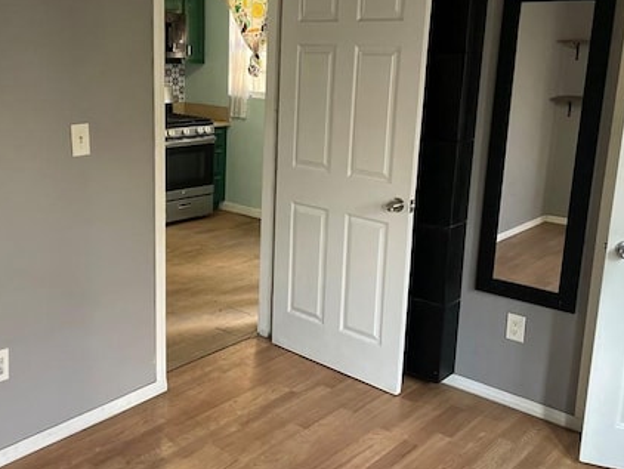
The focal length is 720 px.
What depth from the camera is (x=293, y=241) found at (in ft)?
11.6

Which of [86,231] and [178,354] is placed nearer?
[86,231]

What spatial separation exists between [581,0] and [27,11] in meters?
1.99

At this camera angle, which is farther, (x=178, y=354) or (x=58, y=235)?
(x=178, y=354)

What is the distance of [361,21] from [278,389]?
1654 mm

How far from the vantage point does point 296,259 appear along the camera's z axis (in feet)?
11.6

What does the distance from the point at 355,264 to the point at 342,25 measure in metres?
1.05

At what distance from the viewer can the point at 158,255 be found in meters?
2.97

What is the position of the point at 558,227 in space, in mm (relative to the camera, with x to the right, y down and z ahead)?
(971, -31, 2940)

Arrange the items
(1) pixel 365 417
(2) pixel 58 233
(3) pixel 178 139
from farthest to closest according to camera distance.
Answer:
(3) pixel 178 139
(1) pixel 365 417
(2) pixel 58 233

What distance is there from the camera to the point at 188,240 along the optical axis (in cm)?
553

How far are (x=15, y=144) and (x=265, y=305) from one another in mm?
1749

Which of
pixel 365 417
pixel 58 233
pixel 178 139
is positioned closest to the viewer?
pixel 58 233

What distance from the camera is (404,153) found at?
300 cm

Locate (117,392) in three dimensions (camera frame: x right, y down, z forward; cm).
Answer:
(-81, 66, 295)

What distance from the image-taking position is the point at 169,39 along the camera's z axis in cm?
603

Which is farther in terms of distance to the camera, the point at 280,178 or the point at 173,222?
the point at 173,222

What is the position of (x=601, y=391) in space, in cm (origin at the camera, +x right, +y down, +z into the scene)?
(105, 57, 275)

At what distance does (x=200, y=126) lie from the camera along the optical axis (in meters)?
5.88

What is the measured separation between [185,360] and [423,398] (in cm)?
114

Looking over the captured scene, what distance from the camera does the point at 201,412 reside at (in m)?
3.01

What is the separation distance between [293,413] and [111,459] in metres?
0.79

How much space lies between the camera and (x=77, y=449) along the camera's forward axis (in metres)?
2.69
